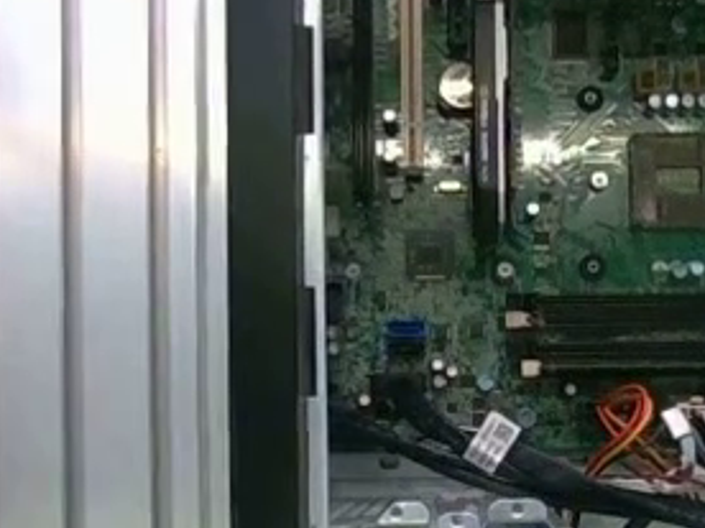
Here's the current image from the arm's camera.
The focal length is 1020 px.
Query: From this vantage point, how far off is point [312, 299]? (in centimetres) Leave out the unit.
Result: 29.7
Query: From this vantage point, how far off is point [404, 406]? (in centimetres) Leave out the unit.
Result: 40.1
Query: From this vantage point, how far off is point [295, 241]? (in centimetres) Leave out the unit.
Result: 29.5
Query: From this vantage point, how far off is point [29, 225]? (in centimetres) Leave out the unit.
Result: 48.7
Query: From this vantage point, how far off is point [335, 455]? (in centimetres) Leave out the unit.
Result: 44.8
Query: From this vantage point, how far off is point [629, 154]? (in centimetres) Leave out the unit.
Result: 44.6
